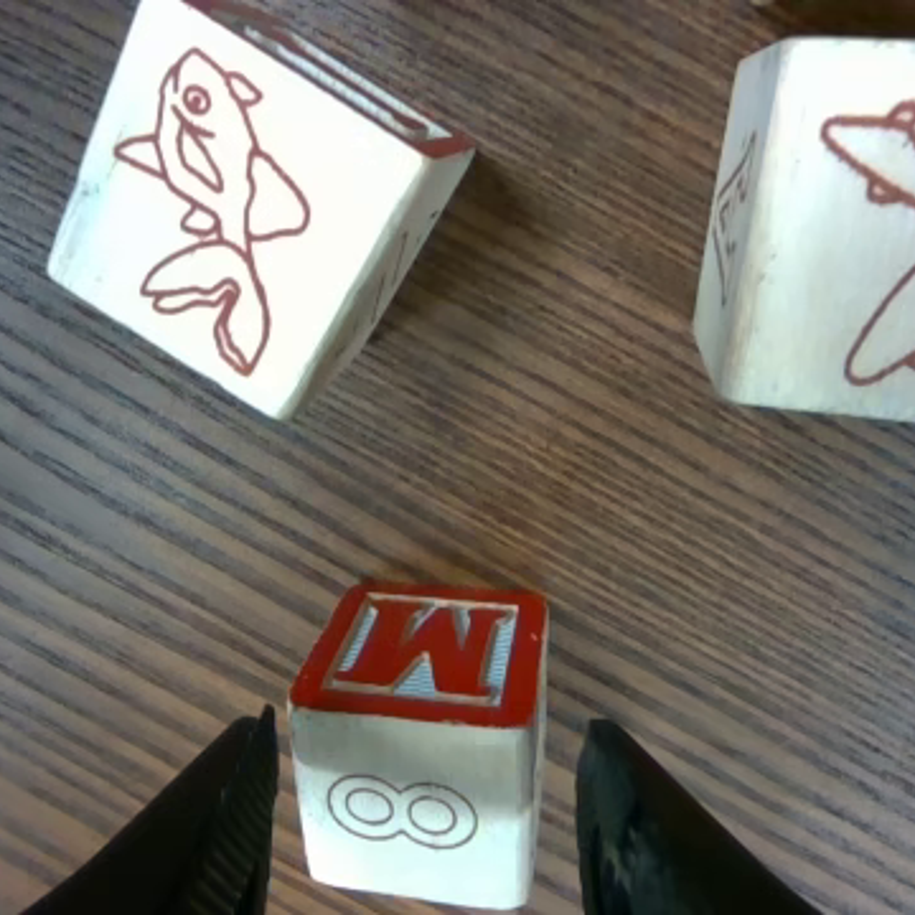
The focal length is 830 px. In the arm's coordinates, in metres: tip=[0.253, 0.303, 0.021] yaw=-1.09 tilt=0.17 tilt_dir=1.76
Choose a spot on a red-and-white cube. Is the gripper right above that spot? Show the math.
Red-and-white cube: at (420, 687)
Going straight down, the gripper lands at: (428, 745)
Error right in the picture: about -0.002 m
Error up in the picture: about 0.003 m
Picture right, in the arm's axes = (cos(yaw), sin(yaw)) = (cos(-1.09), sin(-1.09)) = (0.462, -0.887)
Picture up, in the arm's axes = (-sin(yaw), cos(yaw)) = (0.887, 0.462)
Move = error right * picture right + error up * picture up = -0.002 * (0.462, -0.887) + 0.003 * (0.887, 0.462) = (0.002, 0.003) m
Target = tip + move = (0.253, 0.303) + (0.002, 0.003) = (0.255, 0.306) m
Distance to move = sqrt(0.002^2 + 0.003^2) = 0.004 m
Lined up (within 0.02 m)? 0.004 < 0.02, so yes
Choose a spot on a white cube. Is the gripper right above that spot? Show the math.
White cube: at (268, 179)
Going straight down, the gripper lands at: (428, 745)
Error right in the picture: about -0.015 m
Error up in the picture: about 0.063 m
Picture right, in the arm's axes = (cos(yaw), sin(yaw)) = (cos(-1.09), sin(-1.09)) = (0.462, -0.887)
Picture up, in the arm's axes = (-sin(yaw), cos(yaw)) = (0.887, 0.462)
Move = error right * picture right + error up * picture up = -0.015 * (0.462, -0.887) + 0.063 * (0.887, 0.462) = (0.049, 0.042) m
Target = tip + move = (0.253, 0.303) + (0.049, 0.042) = (0.302, 0.345) m
Distance to move = sqrt(0.049^2 + 0.042^2) = 0.065 m
Lined up (within 0.02 m)? 0.065 >= 0.02, so no
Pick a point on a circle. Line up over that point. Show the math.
Circle: at (430, 814)
Going straight down, the gripper lands at: (428, 745)
Error right in the picture: about 0.001 m
Error up in the picture: about -0.011 m
Picture right, in the arm's axes = (cos(yaw), sin(yaw)) = (cos(-1.09), sin(-1.09)) = (0.462, -0.887)
Picture up, in the arm's axes = (-sin(yaw), cos(yaw)) = (0.887, 0.462)
Move = error right * picture right + error up * picture up = 0.001 * (0.462, -0.887) + (-0.011) * (0.887, 0.462) = (-0.009, -0.006) m
Target = tip + move = (0.253, 0.303) + (-0.009, -0.006) = (0.244, 0.297) m
Distance to move = sqrt((-0.009)^2 + (-0.006)^2) = 0.011 m
Lined up to begin with (within 0.02 m)? 0.011 < 0.02, so yes
